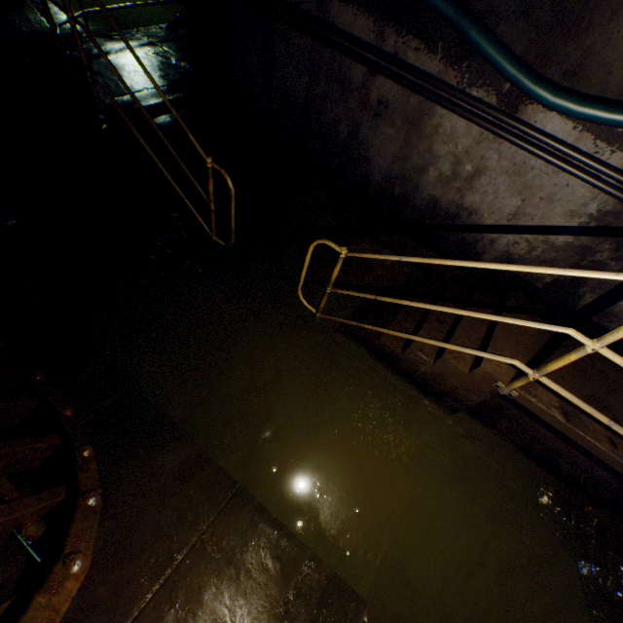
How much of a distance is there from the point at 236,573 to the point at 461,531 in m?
1.94

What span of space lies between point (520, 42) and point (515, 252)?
174cm

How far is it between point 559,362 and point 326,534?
2.17 m

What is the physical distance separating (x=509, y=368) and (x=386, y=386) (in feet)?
3.90

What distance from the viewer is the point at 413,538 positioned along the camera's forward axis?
2.63 m

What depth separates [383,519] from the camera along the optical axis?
8.75 feet

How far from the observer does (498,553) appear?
2.71m

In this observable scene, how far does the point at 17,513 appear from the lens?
109 cm

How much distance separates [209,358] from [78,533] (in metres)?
2.05

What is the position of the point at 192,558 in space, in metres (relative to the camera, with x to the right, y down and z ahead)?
(-0.82, 1.70, 2.14)

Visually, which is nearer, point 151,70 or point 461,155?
point 461,155

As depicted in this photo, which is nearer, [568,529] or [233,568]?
[233,568]

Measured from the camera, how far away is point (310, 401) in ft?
10.2

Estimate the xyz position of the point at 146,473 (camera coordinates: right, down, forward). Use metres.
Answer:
(-1.26, 1.24, 2.38)

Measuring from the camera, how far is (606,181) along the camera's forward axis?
246 cm

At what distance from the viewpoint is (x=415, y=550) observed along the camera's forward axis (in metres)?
2.59

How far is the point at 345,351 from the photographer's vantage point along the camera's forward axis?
3488 millimetres

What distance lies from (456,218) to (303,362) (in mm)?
2251

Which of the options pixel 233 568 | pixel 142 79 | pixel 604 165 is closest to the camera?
pixel 233 568

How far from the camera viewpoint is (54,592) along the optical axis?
0.91 m

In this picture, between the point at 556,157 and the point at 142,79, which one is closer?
the point at 556,157

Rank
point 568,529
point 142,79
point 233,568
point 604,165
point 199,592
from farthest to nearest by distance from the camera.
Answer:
point 142,79 → point 568,529 → point 604,165 → point 233,568 → point 199,592

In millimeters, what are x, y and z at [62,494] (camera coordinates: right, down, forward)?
(-1028, 754, 1287)
